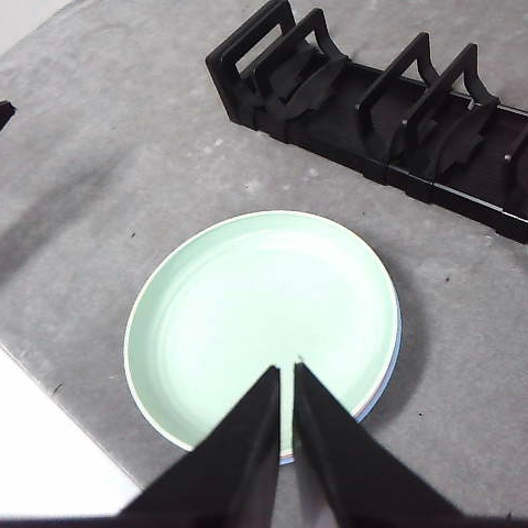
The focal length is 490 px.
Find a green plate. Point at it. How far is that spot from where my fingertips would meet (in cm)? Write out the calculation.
Where the fingertips would meet: at (288, 381), depth ~ 12.3 cm
Green plate: at (279, 288), depth ~ 40.8 cm
Ahead = object depth - fingertip depth = 40.8 - 12.3 = 28.5 cm
Right of the fingertips ~ -0.5 cm
Down from the fingertips ~ -0.8 cm
Straight-line distance = sqrt(ahead**2 + right**2 + down**2) = sqrt(28.5**2 + (-0.5)**2 + (-0.8)**2) = 28.5 cm
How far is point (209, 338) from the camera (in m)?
0.40
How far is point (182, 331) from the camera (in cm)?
40.3
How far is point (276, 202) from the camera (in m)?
0.47
